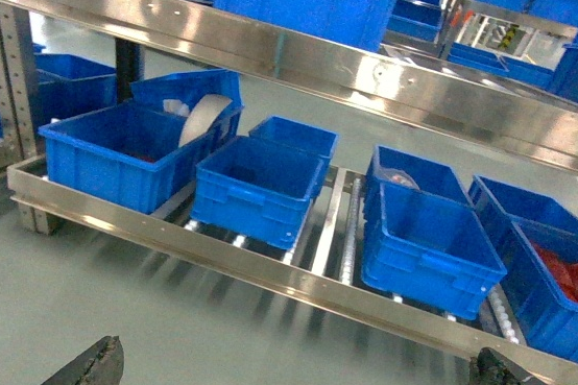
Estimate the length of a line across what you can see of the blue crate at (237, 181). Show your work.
Actual size: about 32.3 cm
Endpoints: (197, 168), (308, 205)
Size in the image = sqrt((308 - 197)^2 + (205 - 168)^2) = 117 px
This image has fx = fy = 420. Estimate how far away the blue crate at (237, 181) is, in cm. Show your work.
Distance from the camera = focal length * actual size / size in the image = 420 * 32.3 / 117 = 115.9 cm
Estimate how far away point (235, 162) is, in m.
1.55
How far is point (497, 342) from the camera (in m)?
1.03
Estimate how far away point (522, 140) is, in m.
0.77
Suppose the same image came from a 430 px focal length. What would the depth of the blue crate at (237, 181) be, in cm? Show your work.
Distance from the camera = focal length * actual size / size in the image = 430 * 32.3 / 117 = 118.7 cm
